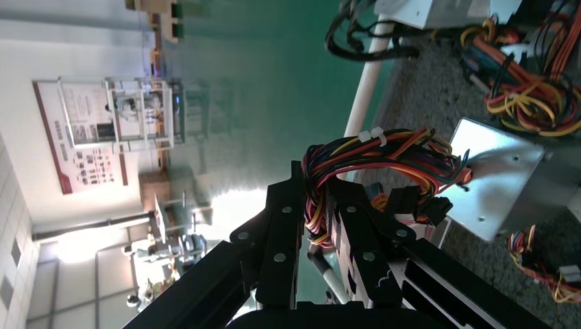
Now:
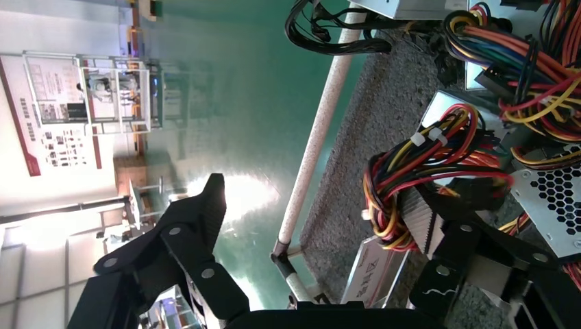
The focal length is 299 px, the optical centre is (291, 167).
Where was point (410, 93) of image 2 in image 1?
[437, 93]
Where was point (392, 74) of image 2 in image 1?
[419, 77]
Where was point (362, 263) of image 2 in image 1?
hidden
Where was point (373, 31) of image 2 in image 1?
[401, 39]
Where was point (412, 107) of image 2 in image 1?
[440, 106]
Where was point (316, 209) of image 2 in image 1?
hidden
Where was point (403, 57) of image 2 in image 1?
[429, 61]
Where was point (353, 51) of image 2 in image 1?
[385, 57]
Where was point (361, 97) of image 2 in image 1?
[390, 100]
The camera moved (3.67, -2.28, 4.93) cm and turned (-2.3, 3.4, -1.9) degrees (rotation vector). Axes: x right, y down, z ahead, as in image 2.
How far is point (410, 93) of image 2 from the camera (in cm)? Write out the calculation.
Same point in image 1: (437, 93)
Lens distortion: small
With the camera's turn undone = (437, 93) rotated by (2.3, -3.4, 1.9) degrees = (419, 87)
Disparity in x = 419 - 410 = 9 px, too small to triangulate
Depth by eye ≈ 44.8 cm
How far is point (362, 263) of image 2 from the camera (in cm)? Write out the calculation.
Same point in image 1: hidden, so can't triangulate
Depth by eye ≈ 45.6 cm
